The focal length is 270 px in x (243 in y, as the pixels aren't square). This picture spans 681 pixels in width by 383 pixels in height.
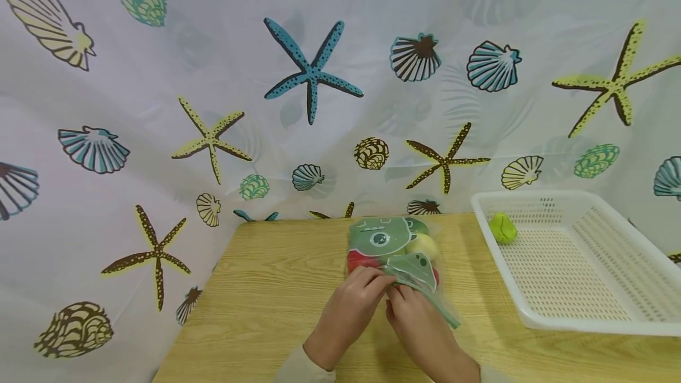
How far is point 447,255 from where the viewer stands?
629mm

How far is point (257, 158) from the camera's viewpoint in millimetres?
674

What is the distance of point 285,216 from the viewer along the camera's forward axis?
0.815 meters

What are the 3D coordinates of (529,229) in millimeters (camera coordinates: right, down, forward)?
(456, 101, 639)

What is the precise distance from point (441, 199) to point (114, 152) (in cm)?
71.7

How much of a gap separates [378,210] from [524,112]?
422mm

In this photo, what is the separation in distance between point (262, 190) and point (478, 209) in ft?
1.789

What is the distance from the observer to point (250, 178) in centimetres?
71.0

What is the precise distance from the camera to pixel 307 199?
2.490 ft

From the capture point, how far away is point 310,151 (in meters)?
0.641

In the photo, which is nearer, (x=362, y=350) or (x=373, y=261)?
(x=362, y=350)

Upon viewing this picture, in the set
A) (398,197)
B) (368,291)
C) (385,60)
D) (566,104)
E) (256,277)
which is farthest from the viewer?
(398,197)

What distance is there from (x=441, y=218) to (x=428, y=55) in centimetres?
45.0

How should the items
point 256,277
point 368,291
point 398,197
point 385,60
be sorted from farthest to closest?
point 398,197
point 256,277
point 385,60
point 368,291

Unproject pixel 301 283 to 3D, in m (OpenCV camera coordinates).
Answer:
(-0.087, 0.237, 0.619)

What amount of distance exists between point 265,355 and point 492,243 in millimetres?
494

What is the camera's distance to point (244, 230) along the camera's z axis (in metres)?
0.808

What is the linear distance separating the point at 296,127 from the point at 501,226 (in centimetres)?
52.4

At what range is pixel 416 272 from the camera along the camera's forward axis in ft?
1.675

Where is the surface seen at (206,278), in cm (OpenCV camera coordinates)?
(-33.3, 24.4, 67.0)

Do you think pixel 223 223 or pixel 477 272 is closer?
pixel 477 272

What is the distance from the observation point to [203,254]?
0.653 m
